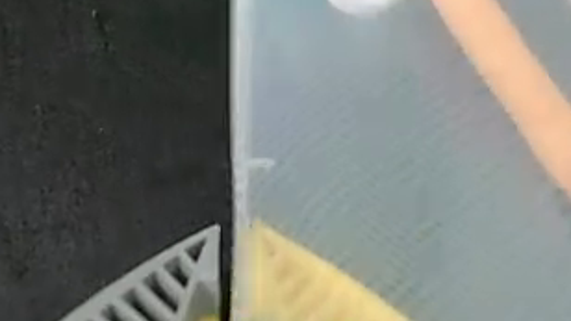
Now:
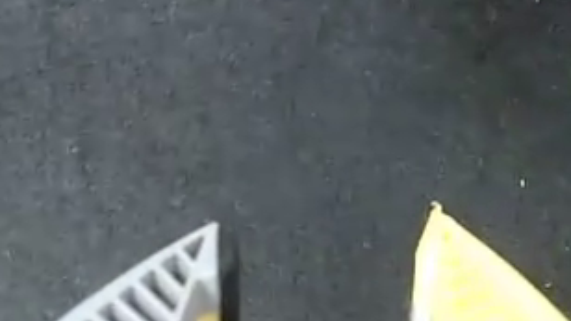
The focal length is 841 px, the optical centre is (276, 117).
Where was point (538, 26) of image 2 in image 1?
out of view
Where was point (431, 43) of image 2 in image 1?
out of view
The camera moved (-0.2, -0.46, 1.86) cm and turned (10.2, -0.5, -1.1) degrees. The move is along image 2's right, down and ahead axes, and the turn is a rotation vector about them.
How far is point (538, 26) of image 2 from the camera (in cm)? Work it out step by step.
Same point in image 1: out of view, so can't triangulate
Depth ≈ 21.2 cm
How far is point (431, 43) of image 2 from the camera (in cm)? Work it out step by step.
Same point in image 1: out of view, so can't triangulate
Depth ≈ 21.4 cm
